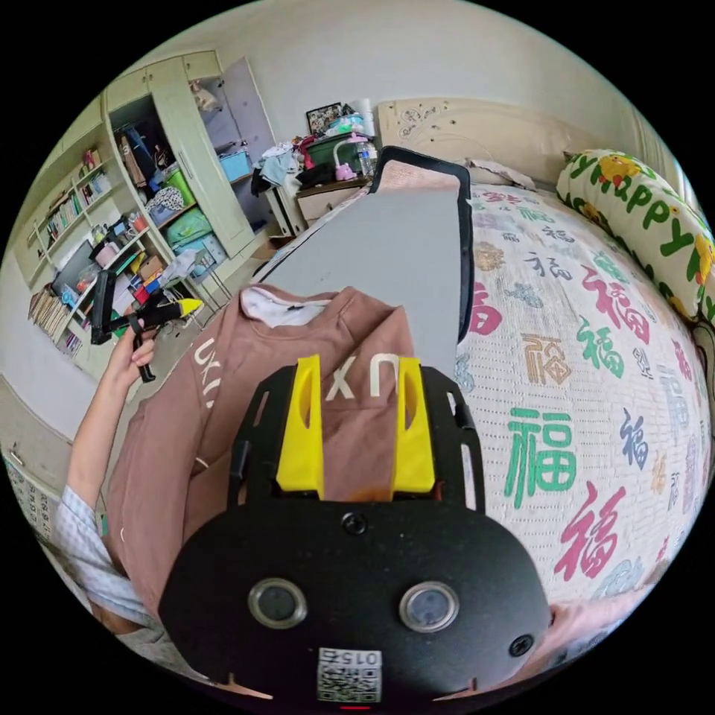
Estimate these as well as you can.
The spot at (483, 317) or the spot at (223, 205): which one is nearer the camera?
Options: the spot at (223, 205) | the spot at (483, 317)
the spot at (483, 317)
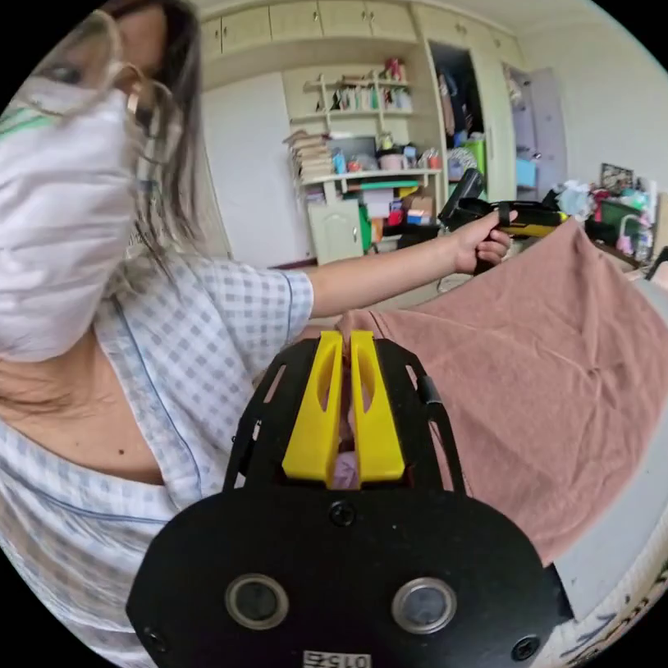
The spot at (317, 189) or the spot at (385, 214): which one is nearer the camera?
Options: the spot at (317, 189) | the spot at (385, 214)
the spot at (317, 189)
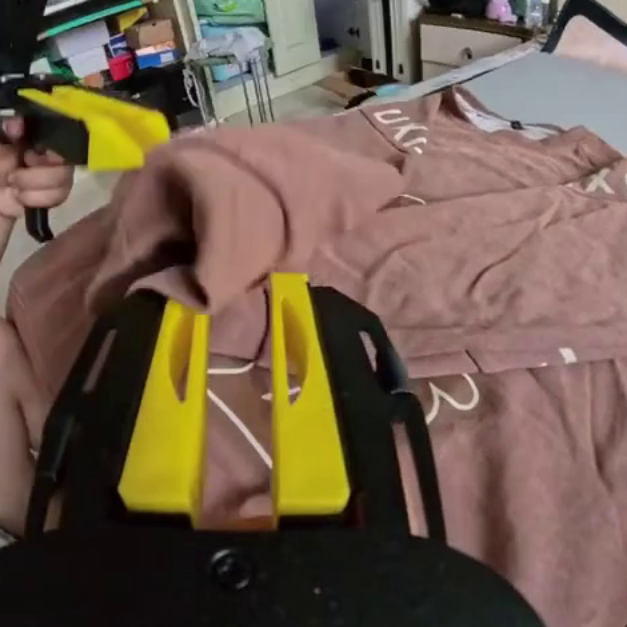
The spot at (76, 316) or the spot at (142, 84): which one is nearer the camera?
Options: the spot at (142, 84) | the spot at (76, 316)
the spot at (76, 316)
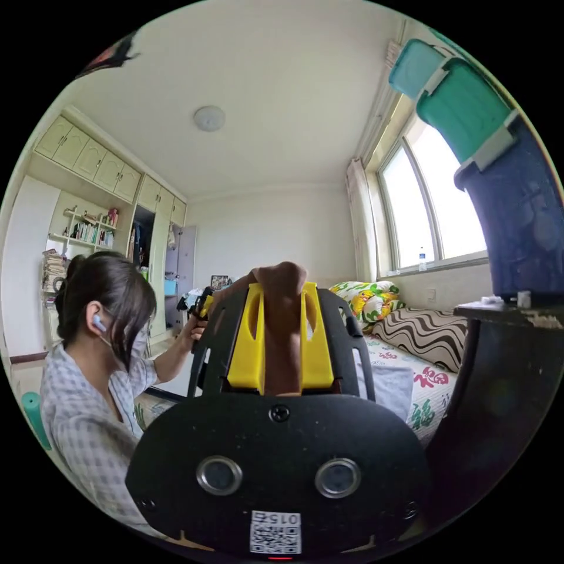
The spot at (143, 221) or the spot at (343, 178): which one is nearer the camera?
Options: the spot at (143, 221) | the spot at (343, 178)
the spot at (143, 221)
